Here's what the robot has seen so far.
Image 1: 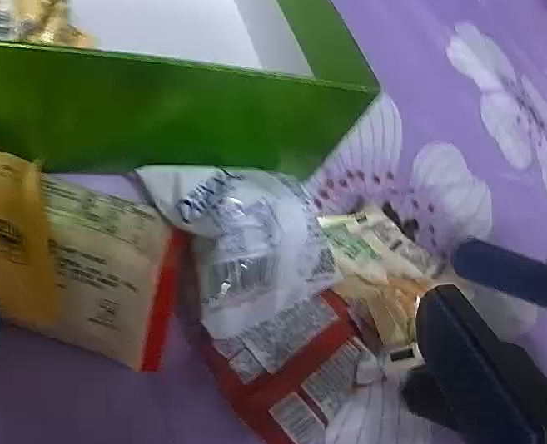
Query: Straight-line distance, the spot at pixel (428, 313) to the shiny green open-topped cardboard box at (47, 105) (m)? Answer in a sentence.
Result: The segment joining the spot at pixel (428, 313) and the shiny green open-topped cardboard box at (47, 105) has a length of 0.142 meters.
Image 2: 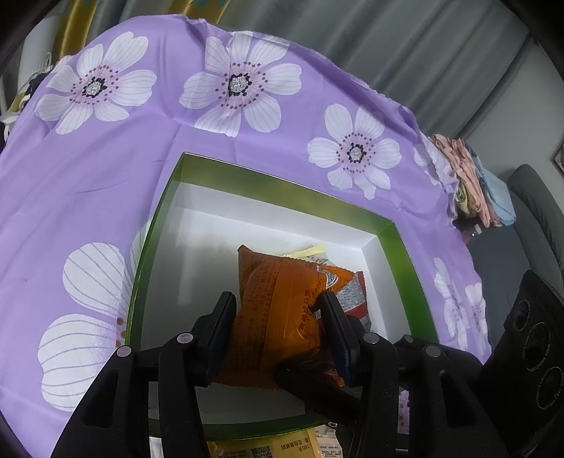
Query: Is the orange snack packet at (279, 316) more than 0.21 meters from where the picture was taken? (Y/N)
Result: N
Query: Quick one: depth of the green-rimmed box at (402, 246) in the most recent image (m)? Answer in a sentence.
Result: The camera is separated from the green-rimmed box at (402, 246) in the most recent image by 0.245 meters.
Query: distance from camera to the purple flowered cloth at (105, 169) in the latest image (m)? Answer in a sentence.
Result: From the look of it, the purple flowered cloth at (105, 169) in the latest image is 0.182 meters from the camera.
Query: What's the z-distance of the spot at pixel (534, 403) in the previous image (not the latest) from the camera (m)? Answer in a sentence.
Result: The z-distance from the camera to the spot at pixel (534, 403) in the previous image (not the latest) is 0.072 meters.
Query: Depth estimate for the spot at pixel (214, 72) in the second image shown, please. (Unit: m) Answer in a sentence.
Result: From the lens, the spot at pixel (214, 72) in the second image shown is about 0.274 meters away.
